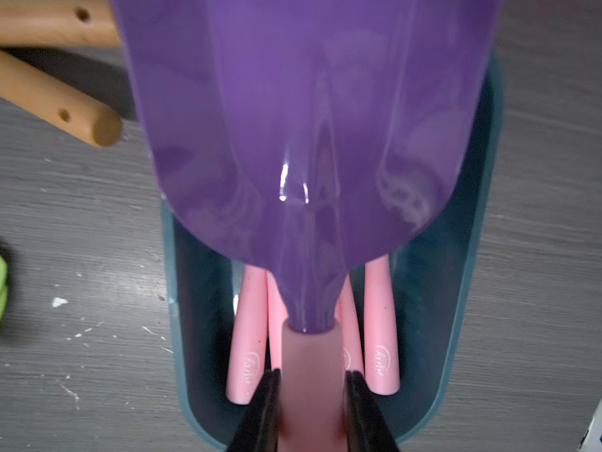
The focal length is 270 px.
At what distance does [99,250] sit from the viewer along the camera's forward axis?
205 millimetres

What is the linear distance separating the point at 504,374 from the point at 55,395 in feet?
1.31

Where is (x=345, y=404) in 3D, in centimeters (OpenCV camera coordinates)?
(1.3, 5.0, 7.8)

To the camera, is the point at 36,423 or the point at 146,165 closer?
the point at 146,165

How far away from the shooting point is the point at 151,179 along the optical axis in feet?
0.64

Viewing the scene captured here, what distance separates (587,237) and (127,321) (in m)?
0.39

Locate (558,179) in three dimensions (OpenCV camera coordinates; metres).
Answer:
(0.205, -0.035, 0.200)

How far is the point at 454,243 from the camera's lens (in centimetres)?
15.4

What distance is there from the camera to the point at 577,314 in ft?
0.75

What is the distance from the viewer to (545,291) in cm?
22.2

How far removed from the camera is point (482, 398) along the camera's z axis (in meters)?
0.25

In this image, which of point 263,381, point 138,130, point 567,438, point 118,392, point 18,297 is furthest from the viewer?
point 567,438

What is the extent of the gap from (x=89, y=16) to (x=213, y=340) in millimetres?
191

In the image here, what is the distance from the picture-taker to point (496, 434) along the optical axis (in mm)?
258

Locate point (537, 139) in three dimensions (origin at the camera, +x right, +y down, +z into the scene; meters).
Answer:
(0.180, -0.061, 0.193)

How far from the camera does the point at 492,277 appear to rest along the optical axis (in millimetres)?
217

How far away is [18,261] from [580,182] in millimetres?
431

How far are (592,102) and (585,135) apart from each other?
0.074 feet

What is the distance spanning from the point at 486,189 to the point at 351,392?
0.390 feet

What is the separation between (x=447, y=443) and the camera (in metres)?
0.26

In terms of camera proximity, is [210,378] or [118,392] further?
[118,392]

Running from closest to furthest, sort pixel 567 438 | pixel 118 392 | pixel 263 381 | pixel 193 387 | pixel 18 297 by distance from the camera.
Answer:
pixel 263 381, pixel 193 387, pixel 18 297, pixel 118 392, pixel 567 438

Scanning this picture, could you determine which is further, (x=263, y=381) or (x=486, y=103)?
(x=486, y=103)
